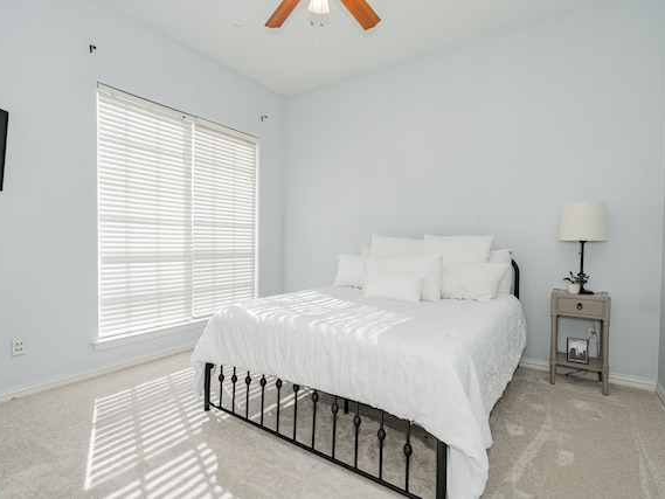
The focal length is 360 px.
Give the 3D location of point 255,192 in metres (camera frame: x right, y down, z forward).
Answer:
(-0.95, -0.70, 4.38)

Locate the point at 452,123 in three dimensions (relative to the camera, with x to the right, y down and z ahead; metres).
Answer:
(1.18, -1.24, 3.59)

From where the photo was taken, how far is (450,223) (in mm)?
3599

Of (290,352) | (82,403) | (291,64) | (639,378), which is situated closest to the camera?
(290,352)

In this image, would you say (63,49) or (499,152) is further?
(499,152)

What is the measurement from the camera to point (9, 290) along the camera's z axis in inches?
94.1

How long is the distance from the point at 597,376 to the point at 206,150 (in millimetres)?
4104

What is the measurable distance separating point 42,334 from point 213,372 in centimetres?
125

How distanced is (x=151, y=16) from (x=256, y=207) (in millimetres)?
2099

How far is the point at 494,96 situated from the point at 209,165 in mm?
2880

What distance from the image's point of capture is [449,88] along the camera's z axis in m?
3.60

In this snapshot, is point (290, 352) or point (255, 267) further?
point (255, 267)

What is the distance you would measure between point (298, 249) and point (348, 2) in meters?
3.03

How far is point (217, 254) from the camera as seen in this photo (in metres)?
3.92

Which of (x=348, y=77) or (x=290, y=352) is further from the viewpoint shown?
(x=348, y=77)

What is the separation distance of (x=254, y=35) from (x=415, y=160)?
6.48ft

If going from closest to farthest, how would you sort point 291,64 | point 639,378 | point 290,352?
point 290,352, point 639,378, point 291,64

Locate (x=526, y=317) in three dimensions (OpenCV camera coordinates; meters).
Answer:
(1.72, 0.60, 3.26)

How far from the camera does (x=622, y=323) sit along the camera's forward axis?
2.92 m

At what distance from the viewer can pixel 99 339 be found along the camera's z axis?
2.90 m

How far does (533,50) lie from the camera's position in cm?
320

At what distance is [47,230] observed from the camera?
2.56 meters

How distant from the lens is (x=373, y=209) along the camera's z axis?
409 cm
